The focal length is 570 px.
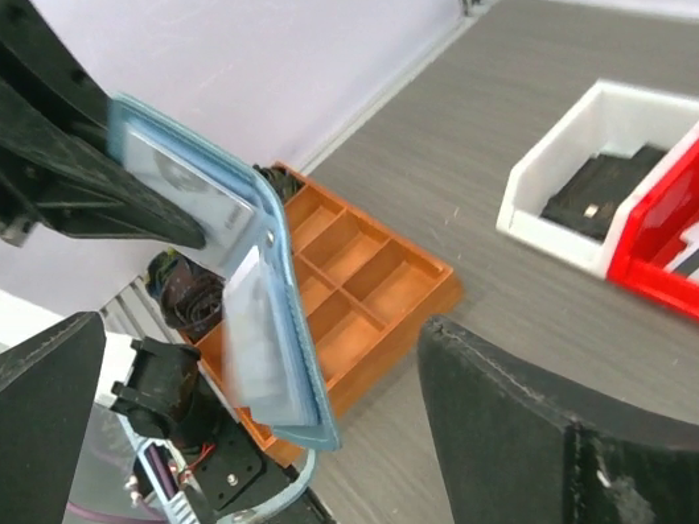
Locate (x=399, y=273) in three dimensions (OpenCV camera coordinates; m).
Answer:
(0.054, 0.013, 0.664)

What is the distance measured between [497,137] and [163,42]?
445 mm

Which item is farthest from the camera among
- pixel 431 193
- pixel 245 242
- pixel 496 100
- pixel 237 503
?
pixel 496 100

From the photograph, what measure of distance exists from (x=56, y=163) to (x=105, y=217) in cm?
5.0

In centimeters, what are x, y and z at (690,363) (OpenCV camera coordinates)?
(27.5, 8.3, 51.0)

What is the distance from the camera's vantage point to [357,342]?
0.631 m

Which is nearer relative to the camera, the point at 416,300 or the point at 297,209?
the point at 416,300

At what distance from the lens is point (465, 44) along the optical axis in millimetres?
886

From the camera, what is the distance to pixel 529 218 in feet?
1.963

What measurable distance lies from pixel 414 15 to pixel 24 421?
0.975m

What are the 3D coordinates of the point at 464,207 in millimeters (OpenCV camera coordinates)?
(131, -64, 696)

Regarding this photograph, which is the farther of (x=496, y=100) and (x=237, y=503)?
(x=496, y=100)

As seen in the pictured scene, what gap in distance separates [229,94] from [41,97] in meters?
0.625

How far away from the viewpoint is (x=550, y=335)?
0.564 metres

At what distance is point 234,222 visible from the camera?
0.220 m

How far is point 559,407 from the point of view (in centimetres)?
8.9

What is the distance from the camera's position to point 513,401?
96 mm

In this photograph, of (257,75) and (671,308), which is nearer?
(671,308)

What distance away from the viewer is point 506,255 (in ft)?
2.086

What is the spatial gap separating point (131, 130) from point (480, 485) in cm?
15.9

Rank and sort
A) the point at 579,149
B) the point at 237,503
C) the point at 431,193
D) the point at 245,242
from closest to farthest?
the point at 245,242, the point at 237,503, the point at 579,149, the point at 431,193

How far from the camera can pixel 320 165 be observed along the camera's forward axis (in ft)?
2.771
